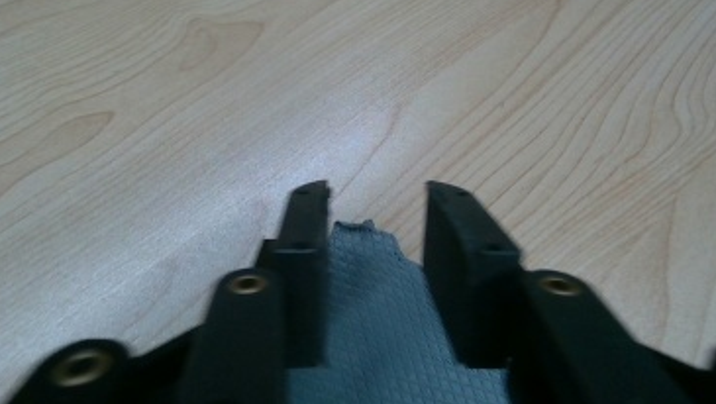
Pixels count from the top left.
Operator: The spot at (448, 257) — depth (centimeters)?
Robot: 8.7 cm
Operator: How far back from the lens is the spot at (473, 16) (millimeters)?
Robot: 190 mm
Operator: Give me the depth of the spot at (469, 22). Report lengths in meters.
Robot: 0.188 m
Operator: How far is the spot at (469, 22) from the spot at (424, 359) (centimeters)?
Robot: 14.7 cm
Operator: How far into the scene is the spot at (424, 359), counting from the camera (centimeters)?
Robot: 10.7 cm
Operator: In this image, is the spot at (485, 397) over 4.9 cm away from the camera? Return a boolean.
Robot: true
